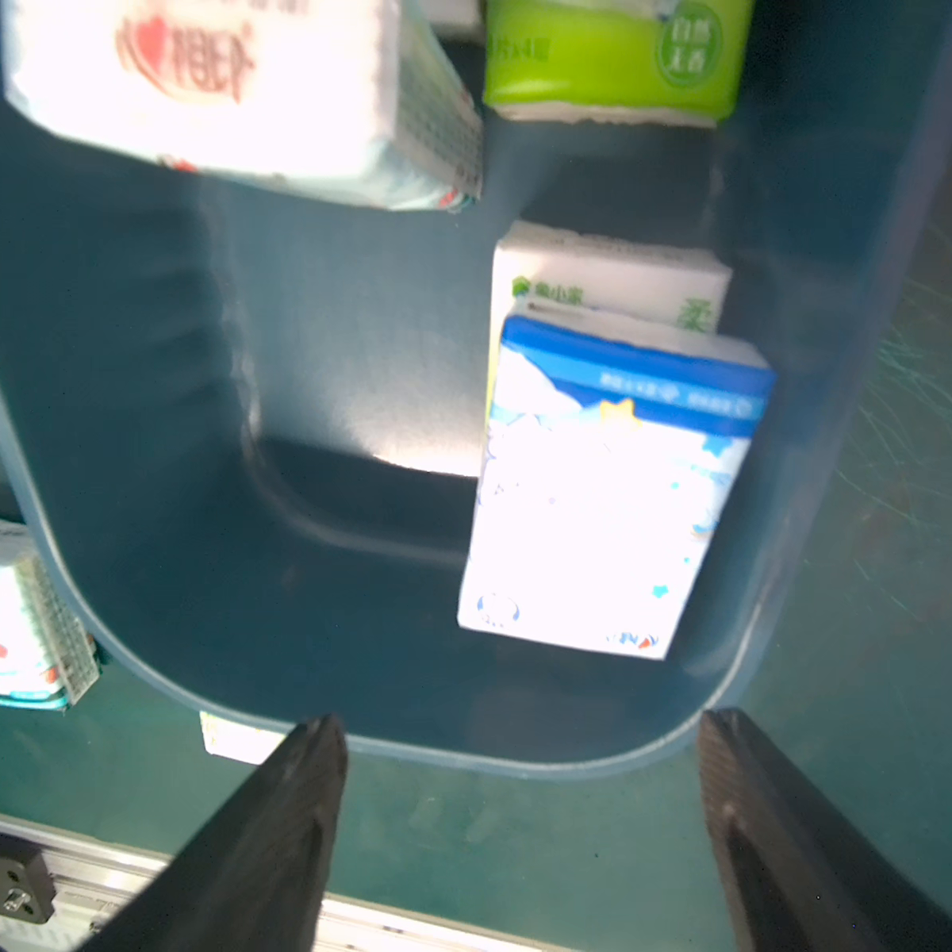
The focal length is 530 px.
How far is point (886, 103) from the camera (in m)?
0.087
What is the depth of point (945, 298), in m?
0.141
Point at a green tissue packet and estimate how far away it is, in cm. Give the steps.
Position in the image: (612, 61)
Endpoints: (487, 63), (742, 63)
Size in pixels = 742 - 487 = 255 px
Actual size ≈ 4.9 cm
Distance = focal length * actual size / size in pixels = 530 * 4.9 / 255 = 10.2 cm
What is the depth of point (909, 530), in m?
0.168
